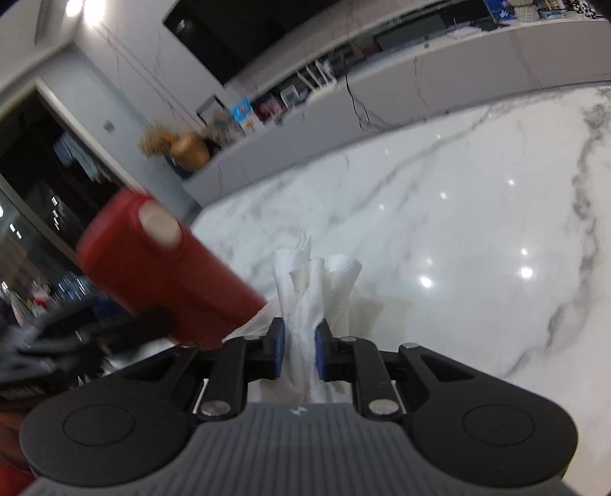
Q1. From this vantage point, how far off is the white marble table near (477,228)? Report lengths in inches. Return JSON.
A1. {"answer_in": 8}

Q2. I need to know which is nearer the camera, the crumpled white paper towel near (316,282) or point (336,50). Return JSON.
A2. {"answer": "crumpled white paper towel near (316,282)"}

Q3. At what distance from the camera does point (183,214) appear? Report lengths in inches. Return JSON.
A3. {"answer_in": 106}

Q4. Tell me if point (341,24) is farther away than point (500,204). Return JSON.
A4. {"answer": true}

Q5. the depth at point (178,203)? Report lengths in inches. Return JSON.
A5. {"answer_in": 104}

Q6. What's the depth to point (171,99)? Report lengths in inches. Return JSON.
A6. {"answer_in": 77}

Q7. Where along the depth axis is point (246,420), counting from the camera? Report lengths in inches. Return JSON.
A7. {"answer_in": 2}

